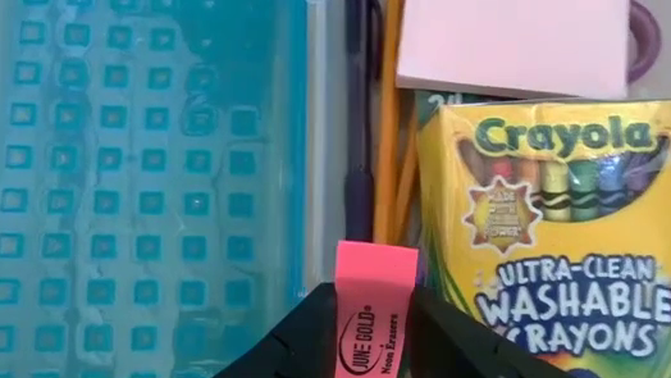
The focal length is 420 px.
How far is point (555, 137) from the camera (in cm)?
11.2
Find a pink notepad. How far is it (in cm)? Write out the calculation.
Location: (514, 49)
Edge pixels: (400, 49), (628, 49)
Size in the image = 628 − 400 = 228 px
True size ≈ 7.2 cm
Distance from the camera = focal length × true size ÷ size in the image = 420 × 7.2 ÷ 228 = 13.3 cm
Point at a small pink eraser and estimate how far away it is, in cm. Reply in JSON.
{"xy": [374, 267], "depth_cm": 9.2}
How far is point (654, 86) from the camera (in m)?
0.145
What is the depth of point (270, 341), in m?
0.072
